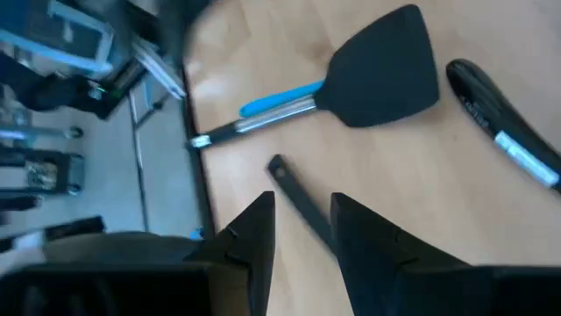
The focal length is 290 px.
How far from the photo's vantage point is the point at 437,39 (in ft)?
0.773

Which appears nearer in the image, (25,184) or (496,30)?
(496,30)

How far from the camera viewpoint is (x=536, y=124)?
0.192 meters

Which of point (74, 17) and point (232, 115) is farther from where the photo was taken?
point (74, 17)

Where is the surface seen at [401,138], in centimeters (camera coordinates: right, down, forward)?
(10.6, -1.6, 24.6)

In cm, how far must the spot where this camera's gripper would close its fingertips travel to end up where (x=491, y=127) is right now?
16.3

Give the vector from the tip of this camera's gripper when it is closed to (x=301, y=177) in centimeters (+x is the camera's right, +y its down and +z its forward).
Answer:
(1.3, 0.4, 19.7)

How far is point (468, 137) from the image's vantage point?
21.5cm

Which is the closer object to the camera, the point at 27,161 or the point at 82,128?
the point at 27,161

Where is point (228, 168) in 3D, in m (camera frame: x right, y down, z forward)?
(-0.067, 0.016, 0.377)

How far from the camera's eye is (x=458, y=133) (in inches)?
8.67

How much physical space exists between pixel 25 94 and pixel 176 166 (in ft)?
4.454

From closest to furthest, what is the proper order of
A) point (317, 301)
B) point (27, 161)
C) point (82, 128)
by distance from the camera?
point (317, 301)
point (27, 161)
point (82, 128)

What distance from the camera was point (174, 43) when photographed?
0.478 metres

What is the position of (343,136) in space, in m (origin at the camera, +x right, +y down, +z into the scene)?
(0.063, -0.019, 0.280)

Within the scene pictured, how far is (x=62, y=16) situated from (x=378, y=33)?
1.790m

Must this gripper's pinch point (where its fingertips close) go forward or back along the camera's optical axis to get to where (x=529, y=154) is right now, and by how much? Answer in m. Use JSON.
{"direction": "forward", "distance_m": 0.067}

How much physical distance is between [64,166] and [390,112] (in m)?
3.299

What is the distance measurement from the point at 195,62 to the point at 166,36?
0.255 ft

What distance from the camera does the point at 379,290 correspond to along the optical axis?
0.067 m

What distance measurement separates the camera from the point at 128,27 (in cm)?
42.4

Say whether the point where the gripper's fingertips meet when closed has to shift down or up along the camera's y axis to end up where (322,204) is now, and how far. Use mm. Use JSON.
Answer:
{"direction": "down", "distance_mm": 30}

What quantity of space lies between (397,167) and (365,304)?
190mm

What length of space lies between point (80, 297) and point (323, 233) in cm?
25.5

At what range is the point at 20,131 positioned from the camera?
2.722 metres

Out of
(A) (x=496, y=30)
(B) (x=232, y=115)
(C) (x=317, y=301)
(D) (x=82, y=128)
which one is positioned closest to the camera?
(A) (x=496, y=30)

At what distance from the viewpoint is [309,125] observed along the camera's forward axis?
306 mm
